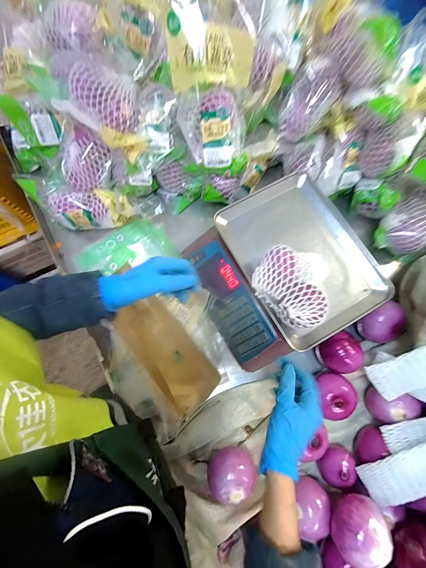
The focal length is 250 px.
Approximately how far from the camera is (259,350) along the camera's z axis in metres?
0.521

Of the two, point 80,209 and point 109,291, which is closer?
point 109,291

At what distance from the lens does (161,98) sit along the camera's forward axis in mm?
522

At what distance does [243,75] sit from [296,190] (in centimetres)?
24.8

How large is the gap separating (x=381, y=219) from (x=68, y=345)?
5.202 ft

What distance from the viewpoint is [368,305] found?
0.487m

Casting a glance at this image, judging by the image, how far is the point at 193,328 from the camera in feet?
1.895

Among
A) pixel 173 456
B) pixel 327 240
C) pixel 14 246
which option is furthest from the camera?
pixel 14 246

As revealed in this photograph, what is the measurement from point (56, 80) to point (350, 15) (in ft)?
2.058

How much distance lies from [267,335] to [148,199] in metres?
0.421

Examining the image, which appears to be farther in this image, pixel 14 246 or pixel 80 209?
pixel 14 246

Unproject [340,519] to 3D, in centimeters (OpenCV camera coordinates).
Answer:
(21.1, 38.7, 40.9)

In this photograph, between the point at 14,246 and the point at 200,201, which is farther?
the point at 14,246

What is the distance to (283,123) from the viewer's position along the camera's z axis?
1.851 feet

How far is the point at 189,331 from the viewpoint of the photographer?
57.8 cm

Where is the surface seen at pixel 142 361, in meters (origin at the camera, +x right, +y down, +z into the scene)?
(-0.158, 0.173, 0.551)

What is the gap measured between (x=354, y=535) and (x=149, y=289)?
499 millimetres

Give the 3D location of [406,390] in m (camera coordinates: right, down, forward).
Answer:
(0.361, 0.199, 0.462)

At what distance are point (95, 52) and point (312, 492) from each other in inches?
36.99

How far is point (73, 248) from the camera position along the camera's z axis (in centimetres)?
64.3

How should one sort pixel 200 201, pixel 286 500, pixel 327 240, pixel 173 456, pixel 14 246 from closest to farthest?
1. pixel 286 500
2. pixel 173 456
3. pixel 327 240
4. pixel 200 201
5. pixel 14 246

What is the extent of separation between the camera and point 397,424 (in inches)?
18.42

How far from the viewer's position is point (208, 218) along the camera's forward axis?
0.651m
